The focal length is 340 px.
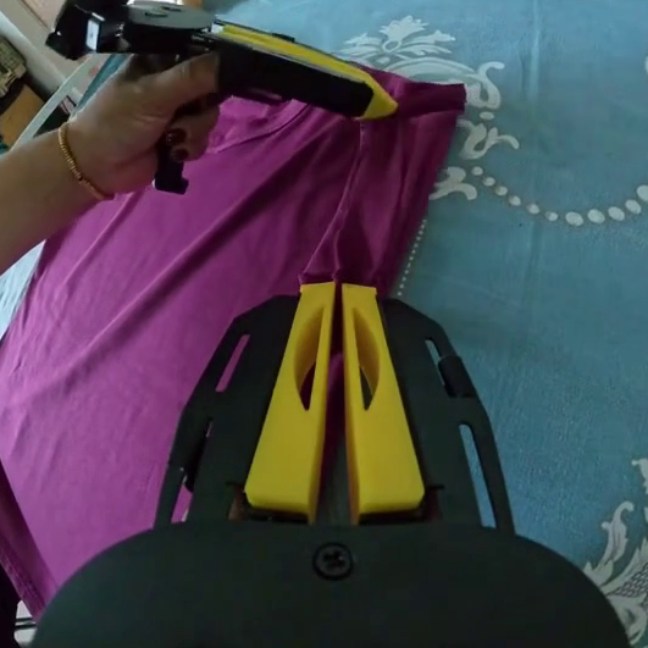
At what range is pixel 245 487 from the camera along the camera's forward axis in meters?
0.06

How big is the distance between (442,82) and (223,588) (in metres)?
0.36

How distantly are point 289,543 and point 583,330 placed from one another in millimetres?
185

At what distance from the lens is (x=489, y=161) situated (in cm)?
21.3

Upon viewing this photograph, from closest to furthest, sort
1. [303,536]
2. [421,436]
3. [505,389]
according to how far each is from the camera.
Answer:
1. [303,536]
2. [421,436]
3. [505,389]

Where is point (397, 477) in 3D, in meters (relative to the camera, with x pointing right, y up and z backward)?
(0.015, -0.031, -0.065)

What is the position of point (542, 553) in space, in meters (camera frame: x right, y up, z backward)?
(0.038, -0.041, -0.045)

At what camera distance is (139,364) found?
0.28 metres

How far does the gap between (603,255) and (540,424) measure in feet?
0.36

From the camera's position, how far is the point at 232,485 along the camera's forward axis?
0.06 meters

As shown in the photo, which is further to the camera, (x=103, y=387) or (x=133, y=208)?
(x=133, y=208)

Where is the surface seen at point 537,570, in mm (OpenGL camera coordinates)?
(36, -43, -43)

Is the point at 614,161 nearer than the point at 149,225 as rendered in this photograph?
Yes

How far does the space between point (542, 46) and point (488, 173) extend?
197 mm

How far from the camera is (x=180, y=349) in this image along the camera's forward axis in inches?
10.35

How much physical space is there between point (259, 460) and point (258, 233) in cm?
23.1

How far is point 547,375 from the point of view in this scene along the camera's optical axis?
157mm

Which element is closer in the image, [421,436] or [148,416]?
[421,436]

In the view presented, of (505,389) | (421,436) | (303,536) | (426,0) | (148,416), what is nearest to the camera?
(303,536)

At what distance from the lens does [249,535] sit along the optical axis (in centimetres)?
5.1

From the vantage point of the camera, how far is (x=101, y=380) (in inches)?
11.41

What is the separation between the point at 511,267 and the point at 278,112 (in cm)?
28.5

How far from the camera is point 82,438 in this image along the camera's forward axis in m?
0.28
